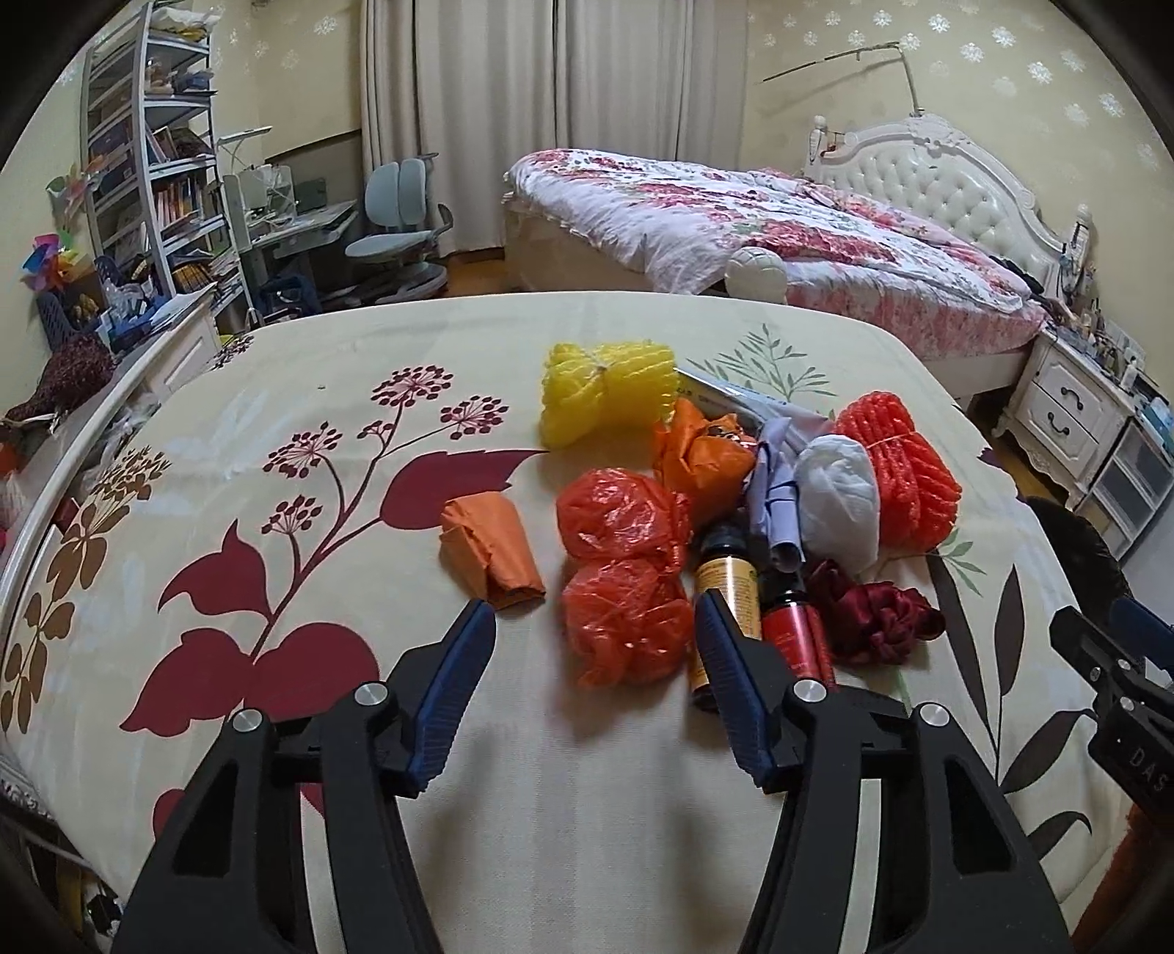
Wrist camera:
What is the longest measurement of the red plastic bag at (x=625, y=604), in inches? 2.8
how far away is the red plastic bag at (x=625, y=604) from the flowered bed cover at (x=858, y=256)
In inches, please. 35.1
Camera-to-flowered bed cover at (x=858, y=256) range, in inches? 26.4
